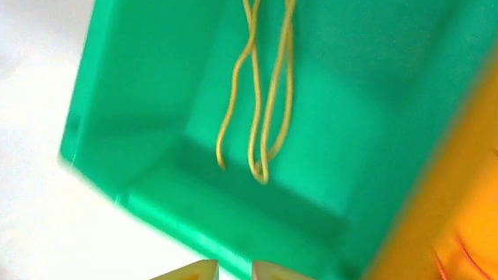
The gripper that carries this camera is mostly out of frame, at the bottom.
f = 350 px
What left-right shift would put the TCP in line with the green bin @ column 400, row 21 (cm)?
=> Should be 7.2 centimetres right.
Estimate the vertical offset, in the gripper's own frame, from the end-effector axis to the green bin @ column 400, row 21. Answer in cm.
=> It's 5.5 centimetres up.
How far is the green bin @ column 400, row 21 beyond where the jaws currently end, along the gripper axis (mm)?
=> About 93 millimetres.
